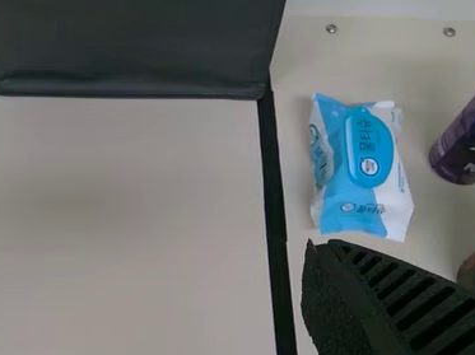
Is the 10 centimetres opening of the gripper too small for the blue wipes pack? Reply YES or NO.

NO

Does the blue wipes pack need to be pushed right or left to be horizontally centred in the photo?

left

